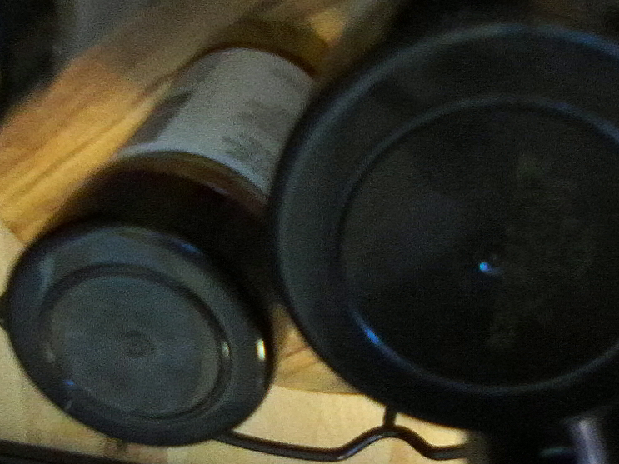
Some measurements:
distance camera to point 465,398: 4.3 in
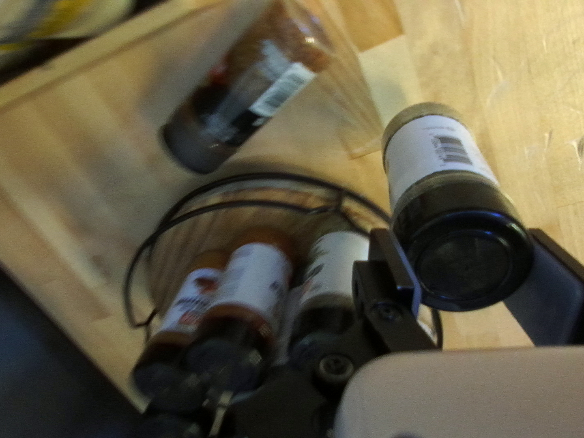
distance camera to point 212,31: 10.0 in
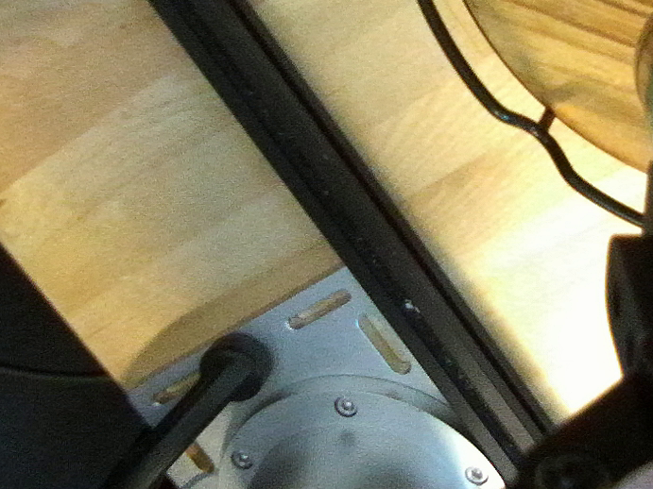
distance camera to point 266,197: 14.6 in
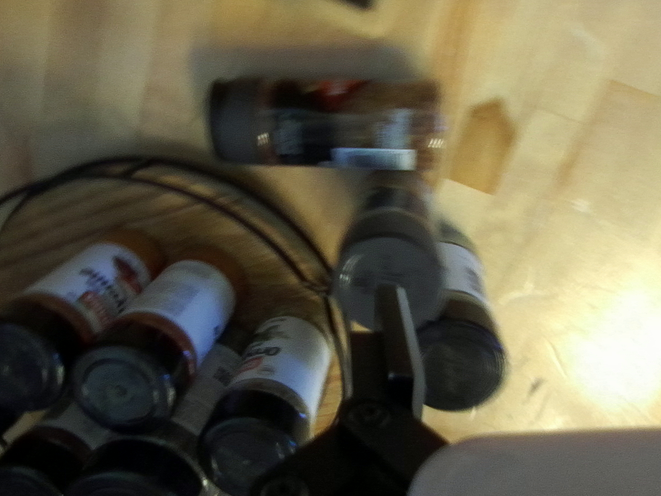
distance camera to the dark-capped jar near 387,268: 8.4 in
